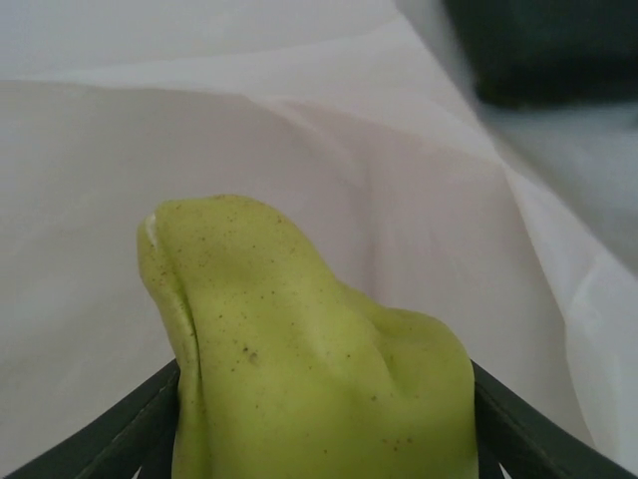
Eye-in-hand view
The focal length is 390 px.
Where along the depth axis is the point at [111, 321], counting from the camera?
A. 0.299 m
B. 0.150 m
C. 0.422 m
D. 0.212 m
B.
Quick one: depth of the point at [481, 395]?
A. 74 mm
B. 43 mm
A.
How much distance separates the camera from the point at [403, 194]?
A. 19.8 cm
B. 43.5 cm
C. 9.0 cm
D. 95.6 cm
A.
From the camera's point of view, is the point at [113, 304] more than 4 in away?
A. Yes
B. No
A.
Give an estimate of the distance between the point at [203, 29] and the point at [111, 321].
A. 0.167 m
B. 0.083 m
A.
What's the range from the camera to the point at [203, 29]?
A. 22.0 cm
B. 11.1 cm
A.
